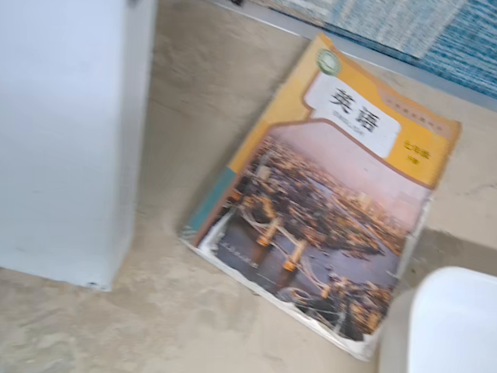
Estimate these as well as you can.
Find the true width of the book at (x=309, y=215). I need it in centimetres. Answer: 17.8cm
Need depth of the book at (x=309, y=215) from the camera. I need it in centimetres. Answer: 31.9cm
